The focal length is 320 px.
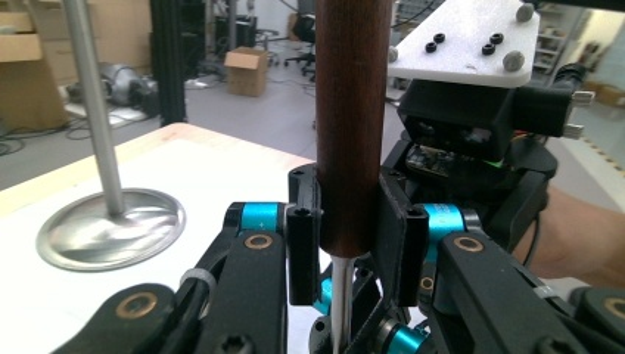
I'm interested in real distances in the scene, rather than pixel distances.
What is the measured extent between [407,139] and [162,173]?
1.376ft

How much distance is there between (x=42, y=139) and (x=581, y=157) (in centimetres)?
403.4

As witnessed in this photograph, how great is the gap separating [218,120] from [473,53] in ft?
7.734

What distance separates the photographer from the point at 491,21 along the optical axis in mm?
119

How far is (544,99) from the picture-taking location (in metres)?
0.111

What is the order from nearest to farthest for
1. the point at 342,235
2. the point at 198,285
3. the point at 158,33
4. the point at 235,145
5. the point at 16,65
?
the point at 198,285 → the point at 342,235 → the point at 235,145 → the point at 158,33 → the point at 16,65

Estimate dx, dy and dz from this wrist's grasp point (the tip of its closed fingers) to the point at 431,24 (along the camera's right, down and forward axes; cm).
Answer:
(4.0, -7.0, 2.1)

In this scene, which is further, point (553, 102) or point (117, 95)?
point (117, 95)

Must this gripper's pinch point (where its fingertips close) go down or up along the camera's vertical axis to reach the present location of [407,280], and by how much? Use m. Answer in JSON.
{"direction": "down", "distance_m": 0.019}

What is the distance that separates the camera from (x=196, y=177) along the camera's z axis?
1.595 feet

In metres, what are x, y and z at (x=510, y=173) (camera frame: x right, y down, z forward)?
(0.084, -0.001, 0.134)

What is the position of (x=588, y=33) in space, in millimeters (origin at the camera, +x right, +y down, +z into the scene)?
(3503, -1795, 4001)

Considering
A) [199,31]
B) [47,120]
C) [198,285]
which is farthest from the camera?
[199,31]

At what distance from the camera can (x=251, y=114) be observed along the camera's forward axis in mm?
2511

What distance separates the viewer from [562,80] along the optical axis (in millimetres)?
116

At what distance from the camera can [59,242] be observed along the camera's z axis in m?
0.326

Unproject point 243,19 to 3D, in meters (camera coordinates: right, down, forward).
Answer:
(-0.737, -1.705, 3.483)

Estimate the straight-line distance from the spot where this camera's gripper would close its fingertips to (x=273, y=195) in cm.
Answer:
36.5

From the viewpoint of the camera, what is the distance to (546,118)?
0.376ft

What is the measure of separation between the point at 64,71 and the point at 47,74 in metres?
0.675

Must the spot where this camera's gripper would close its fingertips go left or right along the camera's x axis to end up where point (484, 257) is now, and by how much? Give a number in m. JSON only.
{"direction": "right", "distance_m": 0.024}

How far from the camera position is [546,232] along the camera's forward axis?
0.160m

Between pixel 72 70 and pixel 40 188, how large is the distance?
241.9 centimetres

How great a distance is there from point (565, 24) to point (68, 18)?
18.177 feet

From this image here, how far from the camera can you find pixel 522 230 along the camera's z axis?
0.426 ft

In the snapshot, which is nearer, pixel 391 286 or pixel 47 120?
pixel 391 286

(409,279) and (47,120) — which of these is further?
(47,120)
